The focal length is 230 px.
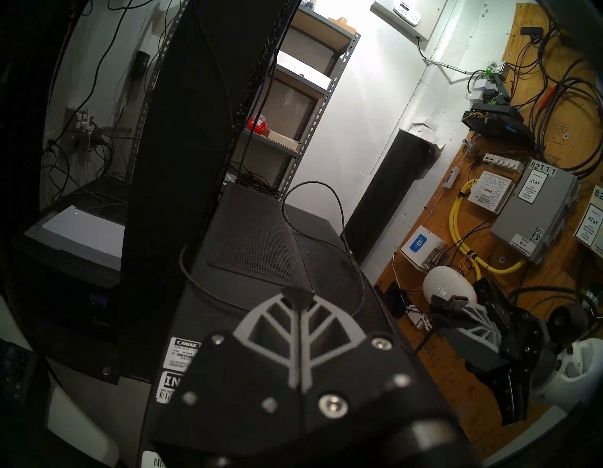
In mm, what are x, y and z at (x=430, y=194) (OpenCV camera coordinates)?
(877, -253, 1477)

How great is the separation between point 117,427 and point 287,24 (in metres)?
1.215

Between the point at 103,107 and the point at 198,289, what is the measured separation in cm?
151.5

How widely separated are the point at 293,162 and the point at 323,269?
111.9 cm

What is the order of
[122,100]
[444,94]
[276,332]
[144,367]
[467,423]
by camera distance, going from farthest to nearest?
[444,94] → [122,100] → [467,423] → [144,367] → [276,332]

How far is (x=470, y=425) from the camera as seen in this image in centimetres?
74.6

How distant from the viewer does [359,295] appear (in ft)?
1.312

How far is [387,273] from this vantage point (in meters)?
1.600

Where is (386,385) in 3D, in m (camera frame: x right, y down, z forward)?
(0.023, 0.041, 0.057)

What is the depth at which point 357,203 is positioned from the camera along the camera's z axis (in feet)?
6.188

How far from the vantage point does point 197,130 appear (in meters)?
0.355

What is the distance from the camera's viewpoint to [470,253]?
1.052 metres

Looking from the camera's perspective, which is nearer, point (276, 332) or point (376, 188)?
point (276, 332)

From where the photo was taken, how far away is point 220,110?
1.142ft

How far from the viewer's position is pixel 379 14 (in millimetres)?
1290

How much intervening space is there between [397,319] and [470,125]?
3.881ft

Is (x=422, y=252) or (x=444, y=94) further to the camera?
(x=444, y=94)

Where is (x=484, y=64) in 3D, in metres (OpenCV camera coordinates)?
(1.264, -1.151, 1.224)

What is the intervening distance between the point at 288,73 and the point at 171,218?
3.759 ft

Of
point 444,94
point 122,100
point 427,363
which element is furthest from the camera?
point 444,94

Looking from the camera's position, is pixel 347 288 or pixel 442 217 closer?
pixel 347 288

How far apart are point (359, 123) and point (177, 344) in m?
1.772

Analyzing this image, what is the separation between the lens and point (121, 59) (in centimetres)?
100.1
